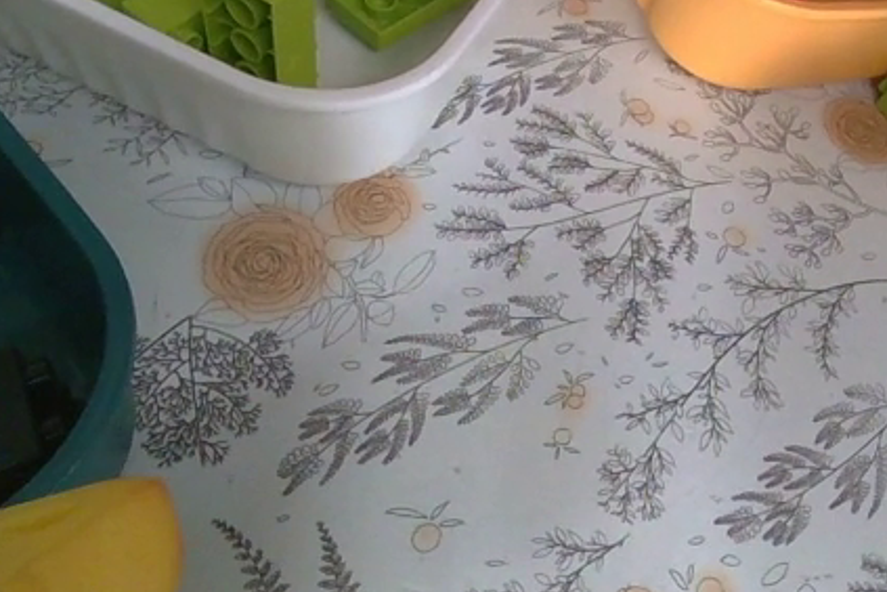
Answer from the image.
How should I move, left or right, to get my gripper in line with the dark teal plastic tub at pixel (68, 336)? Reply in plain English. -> The dark teal plastic tub at pixel (68, 336) is positioned to the gripper's left.
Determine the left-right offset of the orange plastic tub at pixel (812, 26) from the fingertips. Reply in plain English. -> The lateral shift required before the jaws line up with the orange plastic tub at pixel (812, 26) is 91 millimetres to the right.
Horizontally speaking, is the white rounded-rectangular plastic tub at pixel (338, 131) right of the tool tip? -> no
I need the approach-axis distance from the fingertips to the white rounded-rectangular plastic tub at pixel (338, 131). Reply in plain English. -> Counting only the direction the gripper points, the white rounded-rectangular plastic tub at pixel (338, 131) is ahead of the jaw tips by 167 millimetres.
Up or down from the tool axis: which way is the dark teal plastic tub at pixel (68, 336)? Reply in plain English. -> For pointing at the dark teal plastic tub at pixel (68, 336), the required vertical shift in the tool frame is down.
